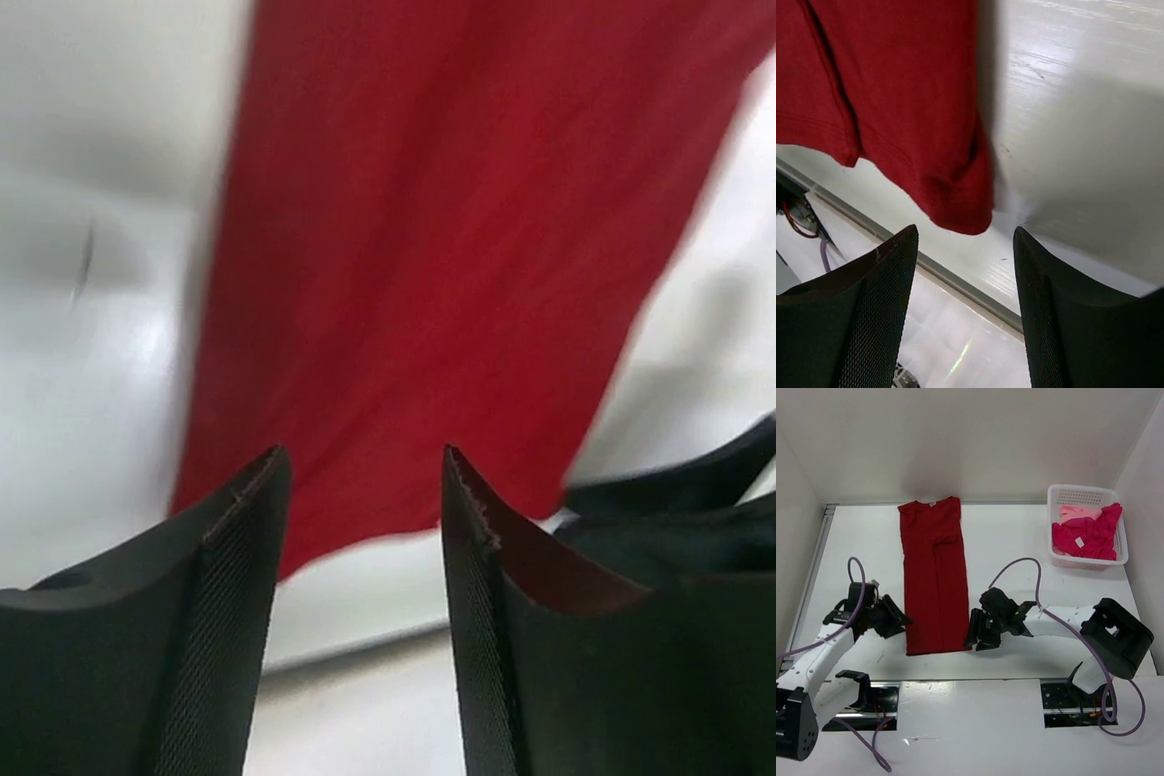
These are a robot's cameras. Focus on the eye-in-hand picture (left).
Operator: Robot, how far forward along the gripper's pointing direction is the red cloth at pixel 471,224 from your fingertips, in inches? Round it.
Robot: 4in
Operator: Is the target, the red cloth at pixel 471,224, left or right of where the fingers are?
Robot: right
